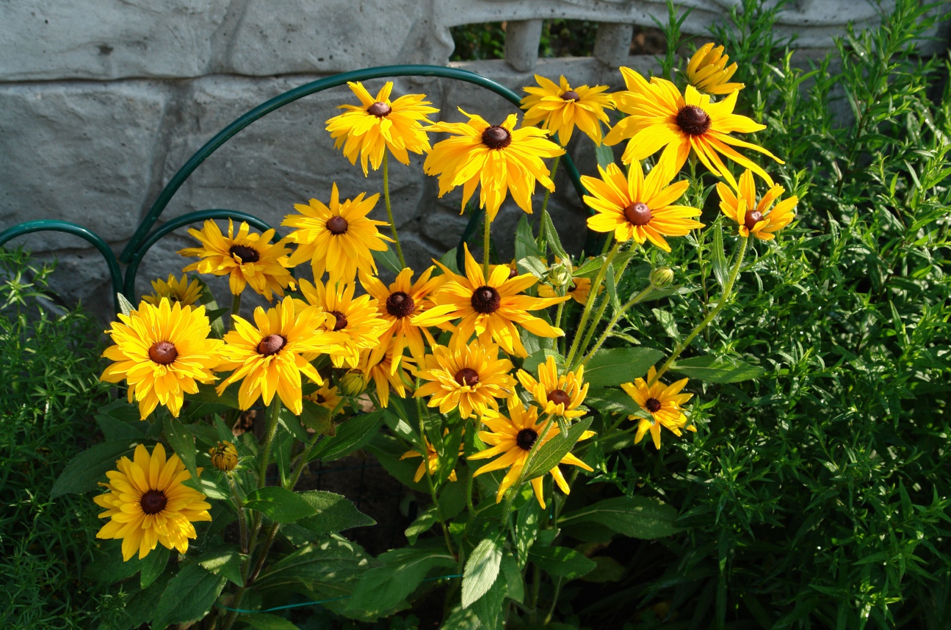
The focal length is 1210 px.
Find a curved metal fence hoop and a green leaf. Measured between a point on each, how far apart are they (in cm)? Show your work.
Curved metal fence hoop: at (309, 91), depth ≈ 113.1 cm
Green leaf: at (630, 517), depth ≈ 116.1 cm
Offset across the image ≈ 50.3 cm
Depth offset = 116.1 - 113.1 = 3.0 cm
Straight-line distance = √(offset across the image² + depth offset²) = √(50.3² + 3.0²) = 50.4 cm
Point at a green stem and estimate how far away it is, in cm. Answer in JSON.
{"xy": [708, 316], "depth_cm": 97.0}
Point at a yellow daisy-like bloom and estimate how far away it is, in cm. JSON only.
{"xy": [682, 126], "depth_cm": 89.7}
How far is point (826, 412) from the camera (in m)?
1.14
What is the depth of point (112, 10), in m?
1.20
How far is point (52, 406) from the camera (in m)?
1.10
